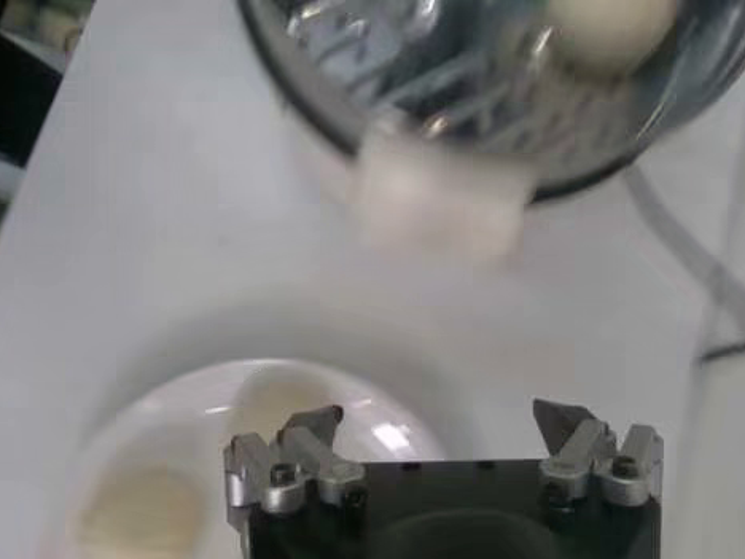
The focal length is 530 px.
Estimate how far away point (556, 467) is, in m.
0.15
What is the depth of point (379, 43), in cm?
30.8
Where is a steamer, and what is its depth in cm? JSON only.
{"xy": [311, 80], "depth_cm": 29.6}
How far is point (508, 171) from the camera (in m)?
0.25
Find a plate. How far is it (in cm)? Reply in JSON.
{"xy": [167, 414], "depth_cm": 38.6}
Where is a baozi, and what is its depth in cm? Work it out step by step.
Position in the image: (605, 24)
Edge pixels: (557, 39), (663, 39)
Size in pixels = 663 - 557 = 106 px
True size ≈ 5.9 cm
Distance from the camera = focal length · true size / size in pixels = 530 · 5.9 / 106 = 29.5 cm
